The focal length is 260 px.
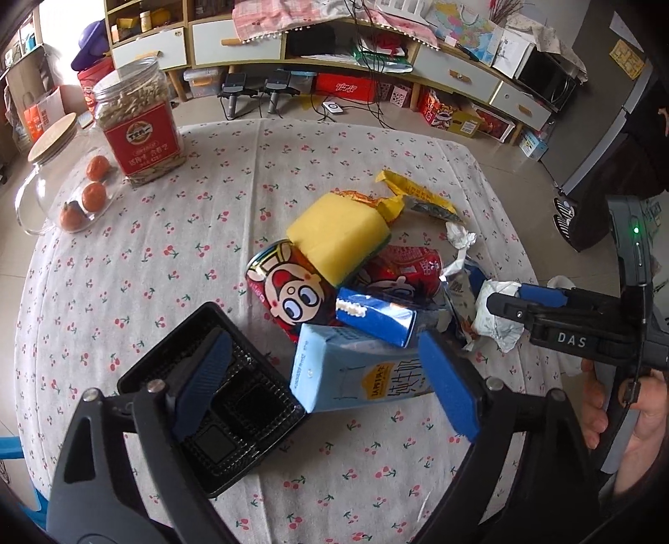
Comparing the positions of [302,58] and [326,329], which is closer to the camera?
[326,329]

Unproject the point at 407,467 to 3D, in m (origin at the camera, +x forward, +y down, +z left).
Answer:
(0.165, 0.181, -0.074)

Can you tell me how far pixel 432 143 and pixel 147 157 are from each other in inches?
16.68

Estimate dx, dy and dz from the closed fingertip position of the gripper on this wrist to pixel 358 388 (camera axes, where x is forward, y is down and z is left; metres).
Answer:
(0.010, 0.041, -0.021)

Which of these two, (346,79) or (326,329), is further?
(346,79)

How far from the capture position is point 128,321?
0.612ft

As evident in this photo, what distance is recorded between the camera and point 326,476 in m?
0.157

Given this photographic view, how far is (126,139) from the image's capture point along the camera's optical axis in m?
0.196

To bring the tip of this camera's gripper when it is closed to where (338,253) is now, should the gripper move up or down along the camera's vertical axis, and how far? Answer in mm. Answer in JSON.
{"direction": "up", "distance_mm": 41}

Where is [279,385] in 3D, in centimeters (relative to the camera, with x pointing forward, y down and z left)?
(17.3, 9.0, 3.3)

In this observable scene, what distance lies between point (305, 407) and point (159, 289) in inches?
6.81

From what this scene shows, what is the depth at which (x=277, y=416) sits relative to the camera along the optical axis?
6.83 inches

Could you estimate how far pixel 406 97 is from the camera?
100.5cm

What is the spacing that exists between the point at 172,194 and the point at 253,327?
186 mm

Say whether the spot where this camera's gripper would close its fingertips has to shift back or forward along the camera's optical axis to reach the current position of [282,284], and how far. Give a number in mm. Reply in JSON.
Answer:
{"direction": "forward", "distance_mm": 51}

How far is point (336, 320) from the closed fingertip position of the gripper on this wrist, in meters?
0.048

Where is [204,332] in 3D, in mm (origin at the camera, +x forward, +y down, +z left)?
(188, 56, 97)

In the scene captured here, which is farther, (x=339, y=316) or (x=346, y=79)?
(x=346, y=79)

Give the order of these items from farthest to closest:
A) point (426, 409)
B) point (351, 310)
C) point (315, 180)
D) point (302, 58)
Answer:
point (302, 58) > point (315, 180) > point (426, 409) > point (351, 310)

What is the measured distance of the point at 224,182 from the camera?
0.272 meters

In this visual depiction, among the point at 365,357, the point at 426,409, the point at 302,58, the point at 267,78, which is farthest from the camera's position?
the point at 267,78

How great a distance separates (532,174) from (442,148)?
126.3cm

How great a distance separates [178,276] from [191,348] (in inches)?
2.79

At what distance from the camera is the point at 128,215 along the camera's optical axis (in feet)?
0.771

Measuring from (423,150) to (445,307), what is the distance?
0.285 m

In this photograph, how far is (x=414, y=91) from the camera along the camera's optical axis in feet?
3.141

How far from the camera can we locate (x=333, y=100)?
0.975 metres
